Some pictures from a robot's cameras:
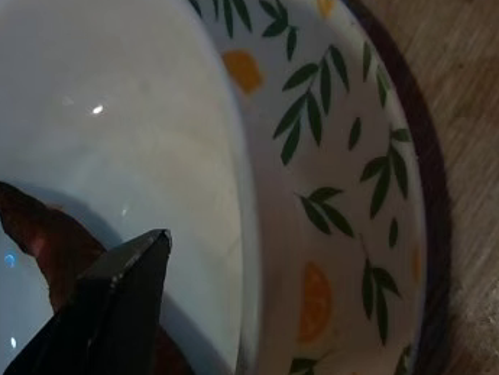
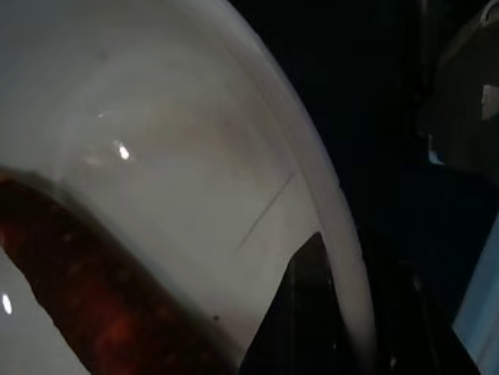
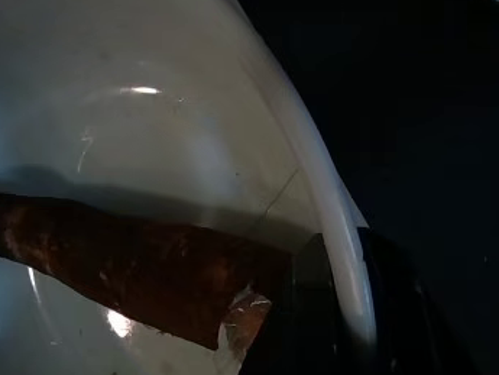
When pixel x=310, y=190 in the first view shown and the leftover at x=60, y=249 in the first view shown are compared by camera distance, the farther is the leftover at x=60, y=249 in the first view shown.
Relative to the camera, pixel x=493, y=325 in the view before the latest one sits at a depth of 659 mm.
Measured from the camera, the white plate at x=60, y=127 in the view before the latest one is 145 mm away.
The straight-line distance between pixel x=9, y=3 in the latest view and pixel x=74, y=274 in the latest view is 66 mm.
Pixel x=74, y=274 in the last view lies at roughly 153 mm from the camera.
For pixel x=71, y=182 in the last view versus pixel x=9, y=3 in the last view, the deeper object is pixel x=71, y=182 in the last view.
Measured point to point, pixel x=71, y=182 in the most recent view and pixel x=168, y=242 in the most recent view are 36 mm apart.
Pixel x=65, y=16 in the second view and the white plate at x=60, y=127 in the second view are 34 mm apart.
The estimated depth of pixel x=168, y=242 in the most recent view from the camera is 138 mm.
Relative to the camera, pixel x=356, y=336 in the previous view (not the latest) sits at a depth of 73 mm.
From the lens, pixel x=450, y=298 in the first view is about 121 mm away.
